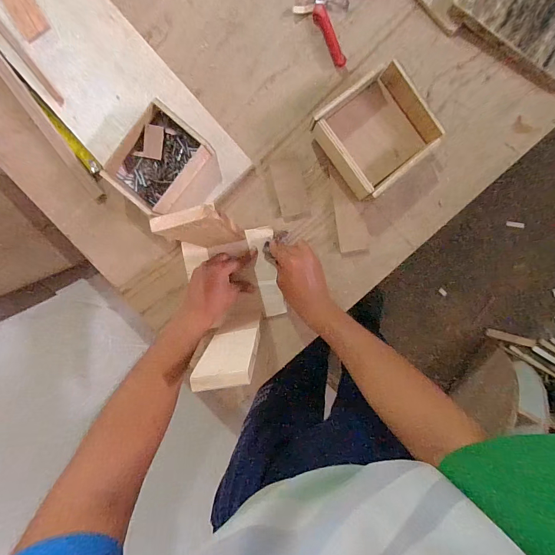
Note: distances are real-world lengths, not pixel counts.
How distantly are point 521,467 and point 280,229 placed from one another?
0.425 meters

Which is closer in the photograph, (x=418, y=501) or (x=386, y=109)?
(x=418, y=501)

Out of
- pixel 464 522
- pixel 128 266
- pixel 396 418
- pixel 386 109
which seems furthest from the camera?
pixel 128 266

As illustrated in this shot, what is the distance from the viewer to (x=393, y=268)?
0.559m

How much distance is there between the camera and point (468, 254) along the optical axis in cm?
46.1

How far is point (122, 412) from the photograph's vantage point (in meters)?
0.337

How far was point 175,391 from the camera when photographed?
397mm

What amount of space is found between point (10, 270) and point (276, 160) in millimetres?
1058

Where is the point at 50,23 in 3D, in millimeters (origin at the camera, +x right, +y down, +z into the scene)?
(-372, -416, 541)

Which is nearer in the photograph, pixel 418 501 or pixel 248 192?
pixel 418 501

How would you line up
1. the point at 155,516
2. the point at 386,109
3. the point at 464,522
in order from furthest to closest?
the point at 155,516, the point at 386,109, the point at 464,522

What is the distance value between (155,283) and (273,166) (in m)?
0.292

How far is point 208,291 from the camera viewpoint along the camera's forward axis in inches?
19.77

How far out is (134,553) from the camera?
0.711 m

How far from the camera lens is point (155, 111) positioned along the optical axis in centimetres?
50.7

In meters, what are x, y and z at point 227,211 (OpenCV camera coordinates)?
(-0.085, -0.111, 0.557)

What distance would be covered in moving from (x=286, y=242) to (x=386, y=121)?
0.819ft

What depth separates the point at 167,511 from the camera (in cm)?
79.1

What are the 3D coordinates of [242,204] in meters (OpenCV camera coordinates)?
(-0.060, -0.125, 0.560)

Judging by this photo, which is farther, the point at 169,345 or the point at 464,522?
the point at 169,345

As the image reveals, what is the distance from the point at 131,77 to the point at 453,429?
67.4 cm

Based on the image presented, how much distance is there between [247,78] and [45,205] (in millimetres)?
417

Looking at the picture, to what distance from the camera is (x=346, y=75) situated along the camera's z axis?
53.7cm
